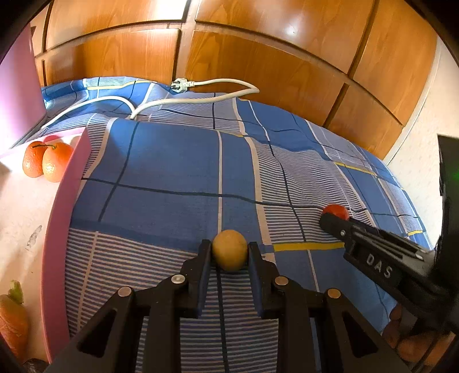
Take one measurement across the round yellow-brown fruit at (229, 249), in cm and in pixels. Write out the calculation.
Physical size ≈ 2.9 cm
Edges: (229, 229), (229, 272)
Size in the image = 272 − 229 = 43 px
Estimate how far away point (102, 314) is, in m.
0.05
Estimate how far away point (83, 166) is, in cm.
12.9
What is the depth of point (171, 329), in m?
0.05
